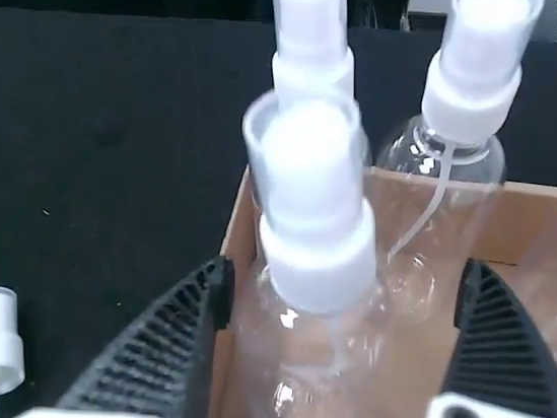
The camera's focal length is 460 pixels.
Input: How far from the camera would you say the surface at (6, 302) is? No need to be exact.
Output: It's 8 in away.
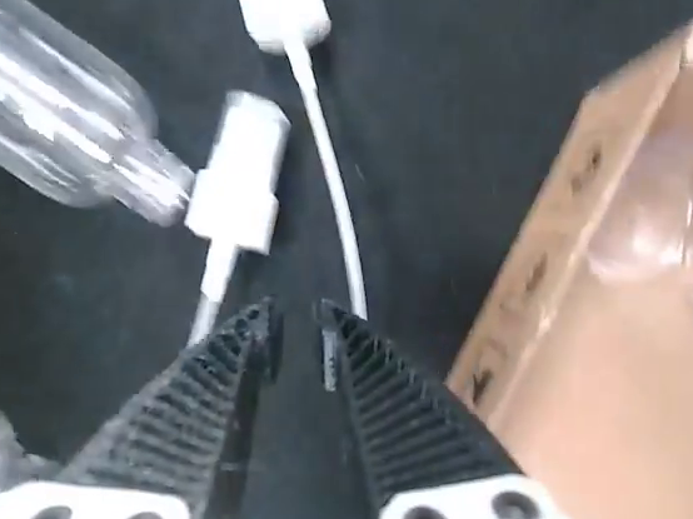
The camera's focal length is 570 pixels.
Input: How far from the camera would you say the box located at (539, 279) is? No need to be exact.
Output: It's 6 in away.
